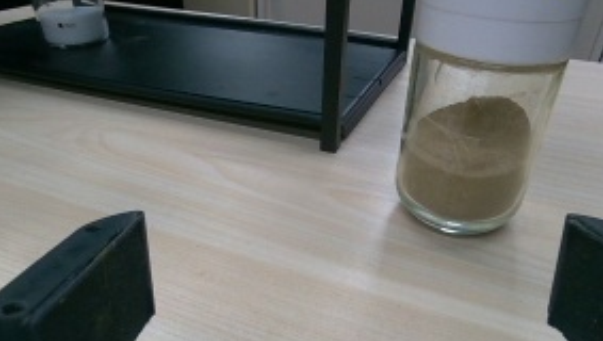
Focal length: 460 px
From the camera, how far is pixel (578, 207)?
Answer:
23.7 cm
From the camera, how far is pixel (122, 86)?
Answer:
33.3 cm
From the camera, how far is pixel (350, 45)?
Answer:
44.3 cm
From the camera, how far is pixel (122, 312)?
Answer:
8.0 cm
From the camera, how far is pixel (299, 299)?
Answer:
17.6 cm
